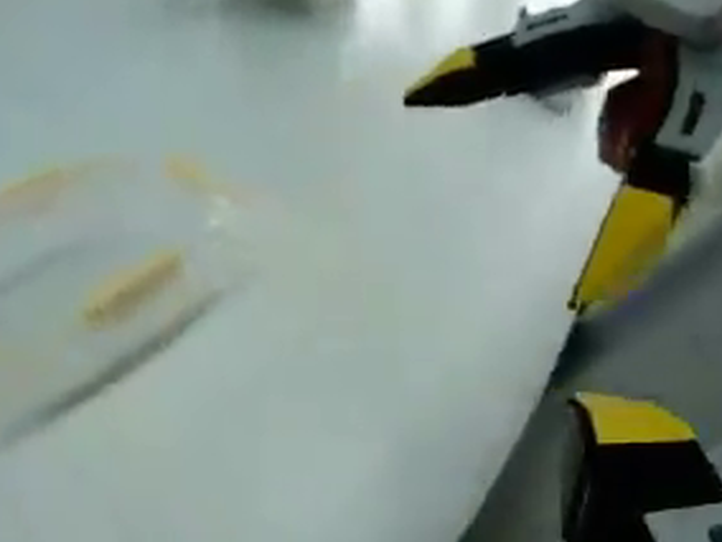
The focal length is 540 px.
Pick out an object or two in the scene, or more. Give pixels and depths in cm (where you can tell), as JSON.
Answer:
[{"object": "white table", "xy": [270, 54], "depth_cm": 63.9}, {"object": "clear plastic food container", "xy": [85, 273]}]

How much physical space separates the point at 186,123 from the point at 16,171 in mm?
172

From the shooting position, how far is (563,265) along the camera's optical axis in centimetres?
44.5

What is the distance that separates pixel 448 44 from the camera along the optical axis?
2.572 ft

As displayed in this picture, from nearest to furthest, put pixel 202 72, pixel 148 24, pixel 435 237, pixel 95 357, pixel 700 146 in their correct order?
pixel 700 146, pixel 95 357, pixel 435 237, pixel 202 72, pixel 148 24

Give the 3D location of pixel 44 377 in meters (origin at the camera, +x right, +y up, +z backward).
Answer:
(-0.178, -0.070, -0.273)

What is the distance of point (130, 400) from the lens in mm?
281

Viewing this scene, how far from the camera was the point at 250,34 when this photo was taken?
67.7 cm

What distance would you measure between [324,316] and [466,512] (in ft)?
0.52

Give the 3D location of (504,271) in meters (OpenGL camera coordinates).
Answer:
(0.116, -0.003, -0.427)

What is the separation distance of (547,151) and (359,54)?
28.4 cm

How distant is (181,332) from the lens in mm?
324

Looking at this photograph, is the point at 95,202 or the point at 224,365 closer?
the point at 224,365

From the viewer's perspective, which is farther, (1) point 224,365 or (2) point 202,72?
(2) point 202,72

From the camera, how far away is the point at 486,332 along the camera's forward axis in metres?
0.38

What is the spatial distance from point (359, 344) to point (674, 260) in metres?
0.23

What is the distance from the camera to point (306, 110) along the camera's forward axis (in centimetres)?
54.8

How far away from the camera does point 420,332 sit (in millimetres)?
367
